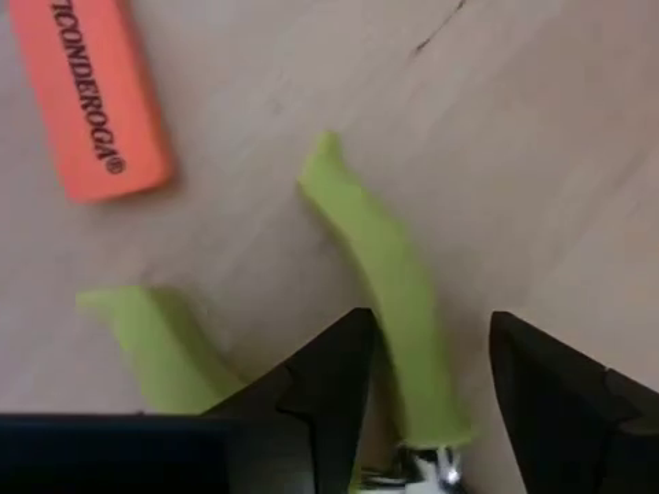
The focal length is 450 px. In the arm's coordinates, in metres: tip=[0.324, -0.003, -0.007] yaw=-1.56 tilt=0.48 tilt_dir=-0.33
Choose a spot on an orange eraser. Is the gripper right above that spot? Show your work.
Orange eraser: at (88, 88)
Spot straight below the gripper: (428, 329)
Offset right in the image ≈ -0.077 m
Offset up in the image ≈ 0.053 m
Image right, in the arm's axes = (cos(yaw), sin(yaw)) = (cos(-1.56), sin(-1.56)) = (0.011, -1.000)
Image up, in the arm's axes = (-sin(yaw), cos(yaw)) = (1.000, 0.011)
Move = offset right * image right + offset up * image up = -0.077 * (0.011, -1.000) + 0.053 * (1.000, 0.011) = (0.052, 0.078) m
Goal = tip + move = (0.324, -0.003) + (0.052, 0.078) = (0.376, 0.075) m
Distance to move = sqrt(0.052^2 + 0.078^2) = 0.094 m
Lined up (within 0.02 m)? 0.094 >= 0.02, so no
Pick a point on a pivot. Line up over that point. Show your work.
Pivot: at (430, 472)
Spot straight below the gripper: (428, 329)
Offset right in the image ≈ 0.000 m
Offset up in the image ≈ -0.033 m
Image right, in the arm's axes = (cos(yaw), sin(yaw)) = (cos(-1.56), sin(-1.56)) = (0.011, -1.000)
Image up, in the arm's axes = (-sin(yaw), cos(yaw)) = (1.000, 0.011)
Move = offset right * image right + offset up * image up = 0.000 * (0.011, -1.000) + (-0.033) * (1.000, 0.011) = (-0.033, 0.000) m
Goal = tip + move = (0.324, -0.003) + (-0.033, 0.000) = (0.291, -0.003) m
Distance to move = sqrt((-0.033)^2 + 0.000^2) = 0.033 m
Lined up before the move (within 0.02 m)? 0.033 >= 0.02, so no
